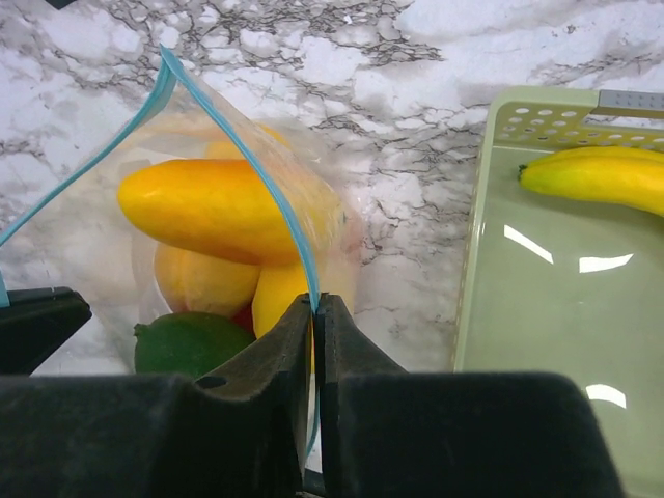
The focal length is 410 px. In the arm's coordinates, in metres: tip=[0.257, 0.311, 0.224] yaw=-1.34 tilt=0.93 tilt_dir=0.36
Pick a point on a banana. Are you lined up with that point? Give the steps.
Banana: at (624, 178)
Going straight down, the gripper lands at: (370, 286)
Gap right in the image ≈ 0.173 m
Gap up in the image ≈ 0.071 m
Image right, in the arm's axes = (cos(yaw), sin(yaw)) = (cos(-1.34), sin(-1.34)) = (0.229, -0.973)
Image up, in the arm's axes = (-sin(yaw), cos(yaw)) = (0.973, 0.229)
Move = gap right × image right + gap up × image up = 0.173 × (0.229, -0.973) + 0.071 × (0.973, 0.229) = (0.109, -0.152) m
Goal = tip + move = (0.257, 0.311) + (0.109, -0.152) = (0.366, 0.159) m
Distance to move = √(0.109² + (-0.152)²) = 0.187 m
Lined up (within 0.02 m)? 0.187 ≥ 0.02, so no
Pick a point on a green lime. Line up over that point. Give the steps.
Green lime: at (188, 342)
Going straight down, the gripper lands at: (370, 286)
Gap right in the image ≈ -0.083 m
Gap up in the image ≈ -0.024 m
Image right, in the arm's axes = (cos(yaw), sin(yaw)) = (cos(-1.34), sin(-1.34)) = (0.229, -0.973)
Image up, in the arm's axes = (-sin(yaw), cos(yaw)) = (0.973, 0.229)
Move = gap right × image right + gap up × image up = -0.083 × (0.229, -0.973) + (-0.024) × (0.973, 0.229) = (-0.042, 0.075) m
Goal = tip + move = (0.257, 0.311) + (-0.042, 0.075) = (0.215, 0.386) m
Distance to move = √((-0.042)² + 0.075²) = 0.086 m
Already lined up (within 0.02 m)? 0.086 ≥ 0.02, so no
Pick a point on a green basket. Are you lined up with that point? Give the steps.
Green basket: at (563, 280)
Going straight down, the gripper lands at: (370, 286)
Gap right in the image ≈ 0.157 m
Gap up in the image ≈ 0.004 m
Image right, in the arm's axes = (cos(yaw), sin(yaw)) = (cos(-1.34), sin(-1.34)) = (0.229, -0.973)
Image up, in the arm's axes = (-sin(yaw), cos(yaw)) = (0.973, 0.229)
Move = gap right × image right + gap up × image up = 0.157 × (0.229, -0.973) + 0.004 × (0.973, 0.229) = (0.040, -0.152) m
Goal = tip + move = (0.257, 0.311) + (0.040, -0.152) = (0.297, 0.159) m
Distance to move = √(0.040² + (-0.152)²) = 0.157 m
Lined up (within 0.02 m)? 0.157 ≥ 0.02, so no
